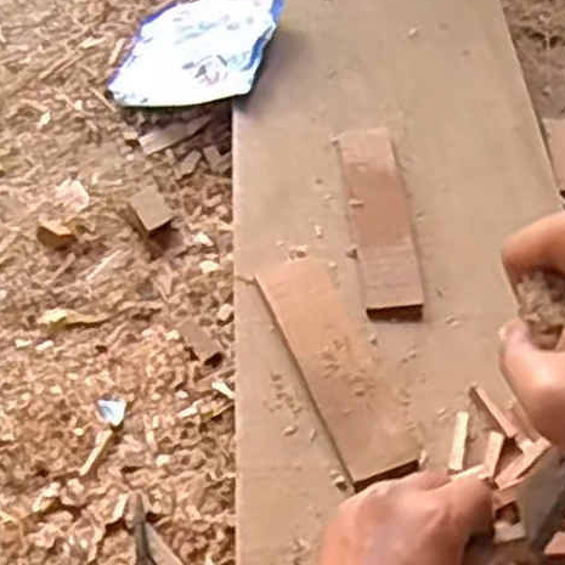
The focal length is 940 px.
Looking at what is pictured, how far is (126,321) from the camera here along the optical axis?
0.79 m

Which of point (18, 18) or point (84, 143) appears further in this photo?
point (18, 18)

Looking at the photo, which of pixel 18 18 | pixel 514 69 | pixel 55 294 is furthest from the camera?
pixel 18 18

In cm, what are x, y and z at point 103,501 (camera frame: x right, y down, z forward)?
(-12.8, 15.6, 68.4)

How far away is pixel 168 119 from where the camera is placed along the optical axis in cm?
90.3

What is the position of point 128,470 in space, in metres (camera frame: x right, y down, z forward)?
(-0.113, 0.137, 0.697)

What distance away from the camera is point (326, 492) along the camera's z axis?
0.64 metres

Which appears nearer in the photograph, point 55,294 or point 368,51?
point 55,294

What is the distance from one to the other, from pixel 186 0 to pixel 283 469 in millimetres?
577

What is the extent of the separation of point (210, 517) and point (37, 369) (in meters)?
0.19

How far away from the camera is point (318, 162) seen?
0.81 meters

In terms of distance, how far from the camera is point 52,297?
804 millimetres

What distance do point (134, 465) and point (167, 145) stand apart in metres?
0.33

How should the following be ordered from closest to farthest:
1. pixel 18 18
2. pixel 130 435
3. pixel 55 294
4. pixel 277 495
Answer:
pixel 277 495 → pixel 130 435 → pixel 55 294 → pixel 18 18

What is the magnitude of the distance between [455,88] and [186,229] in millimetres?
284

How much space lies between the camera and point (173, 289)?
0.80 metres

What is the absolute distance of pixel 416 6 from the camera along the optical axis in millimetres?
930

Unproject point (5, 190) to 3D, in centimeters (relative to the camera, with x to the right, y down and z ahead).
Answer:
(-25.9, -8.6, 86.7)

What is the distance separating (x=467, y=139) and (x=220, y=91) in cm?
22.9

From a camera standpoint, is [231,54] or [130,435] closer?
[130,435]

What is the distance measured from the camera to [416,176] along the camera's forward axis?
0.81 metres

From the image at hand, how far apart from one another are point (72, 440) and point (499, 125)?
46.1 centimetres

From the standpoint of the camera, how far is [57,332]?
30.86 inches
